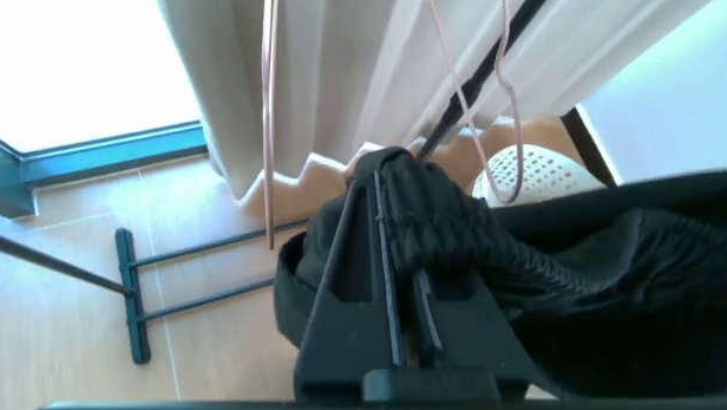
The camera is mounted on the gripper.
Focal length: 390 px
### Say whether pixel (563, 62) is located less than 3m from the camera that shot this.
Yep

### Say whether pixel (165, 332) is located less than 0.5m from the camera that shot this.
Nope

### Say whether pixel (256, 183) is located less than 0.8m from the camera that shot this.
Nope

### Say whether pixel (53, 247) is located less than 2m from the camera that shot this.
Yep

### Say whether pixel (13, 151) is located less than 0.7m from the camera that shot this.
Nope

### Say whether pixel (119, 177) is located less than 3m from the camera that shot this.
Yep

